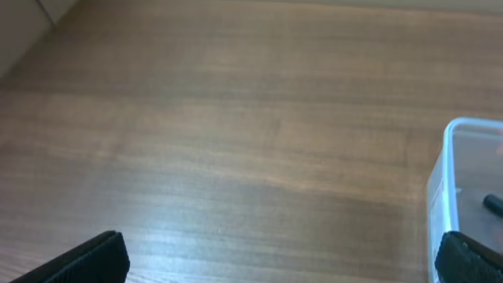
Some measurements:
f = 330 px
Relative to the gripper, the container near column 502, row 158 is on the right.
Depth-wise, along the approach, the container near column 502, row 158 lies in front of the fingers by 9 inches.
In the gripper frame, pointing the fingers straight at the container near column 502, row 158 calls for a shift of 9 inches right and 4 inches down.
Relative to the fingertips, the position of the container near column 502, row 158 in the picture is higher.
